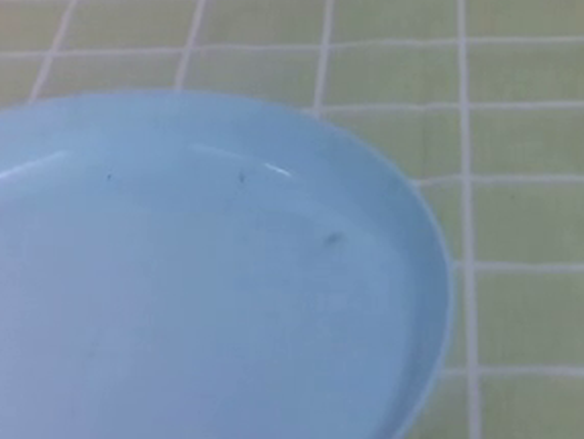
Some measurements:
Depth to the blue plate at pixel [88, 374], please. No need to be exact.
34 cm
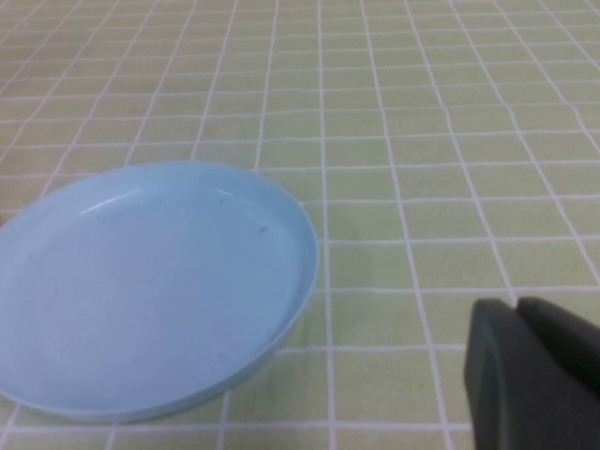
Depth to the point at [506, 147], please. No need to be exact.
45 cm
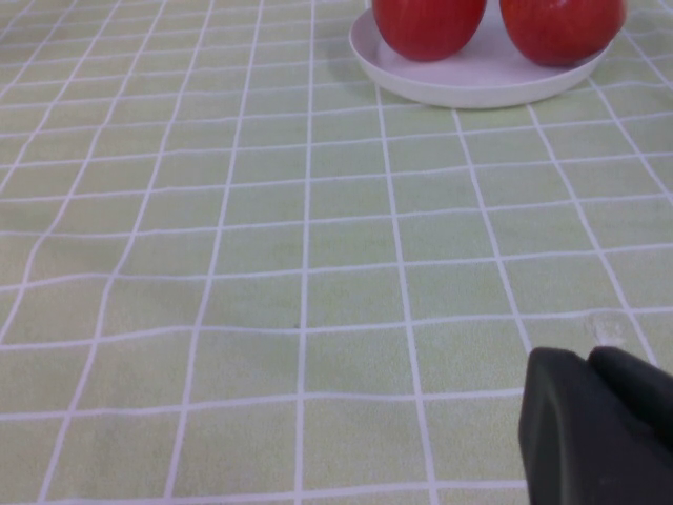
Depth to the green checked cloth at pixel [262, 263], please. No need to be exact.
36 cm
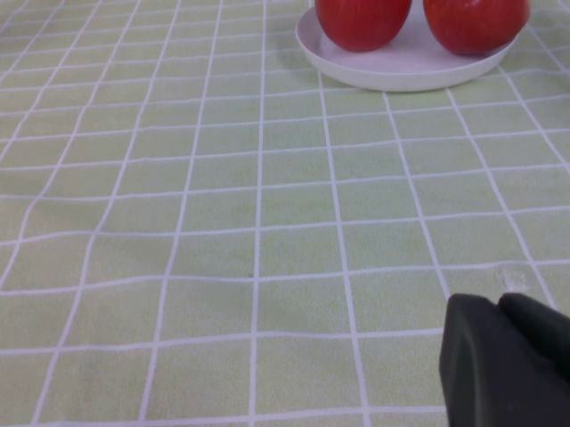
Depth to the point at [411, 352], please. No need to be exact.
27 cm
